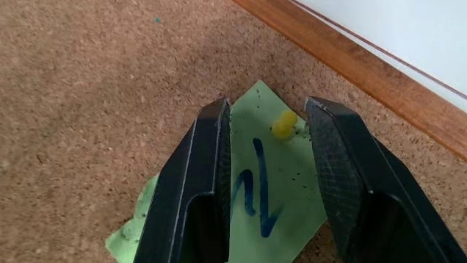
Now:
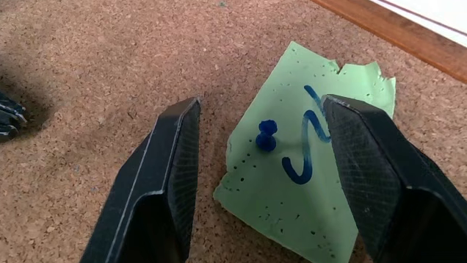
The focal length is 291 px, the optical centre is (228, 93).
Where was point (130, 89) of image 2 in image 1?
[42, 125]
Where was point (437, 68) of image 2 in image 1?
[380, 103]
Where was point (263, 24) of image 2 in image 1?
[200, 46]
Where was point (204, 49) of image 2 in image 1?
[131, 76]
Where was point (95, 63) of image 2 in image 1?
[4, 92]
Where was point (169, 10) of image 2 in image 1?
[97, 26]
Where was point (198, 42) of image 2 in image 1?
[125, 68]
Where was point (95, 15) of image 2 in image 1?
[11, 29]
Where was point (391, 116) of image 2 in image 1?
hidden
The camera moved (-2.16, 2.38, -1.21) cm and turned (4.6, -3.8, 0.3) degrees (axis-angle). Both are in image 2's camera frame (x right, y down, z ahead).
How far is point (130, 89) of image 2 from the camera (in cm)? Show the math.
Same point in image 1: (42, 125)
Lens distortion: small
Corrected for the turn = (42, 125) rotated by (-4.6, 3.8, -0.3) degrees = (66, 148)
Disparity in x = 66 - 130 = -64 px
Pixels from centre = 66 - 228 = -162 px
Depth = (focal length · move right - pixels from centre · move ahead) / disparity = (291 · (-2.16) - (-162) · (-1.21)) / (-64) = (-628.56 - 196.02) / (-64) = -824.58 / (-64) = 12.9 cm
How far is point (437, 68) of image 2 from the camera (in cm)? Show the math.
Same point in image 1: (380, 103)
Lens distortion: small
Corrected for the turn = (380, 103) rotated by (-4.6, 3.8, -0.3) degrees = (407, 126)
Disparity in y = 126 - 68 = 58 px
Pixels from centre = 126 - 93 = 33 px
Depth = (focal length · move down - pixels from centre · move ahead) / disparity = (291 · 2.38 - 33 · (-1.21)) / 58 = (692.58 - (-39.93)) / 58 = 732.51 / 58 = 12.6 cm
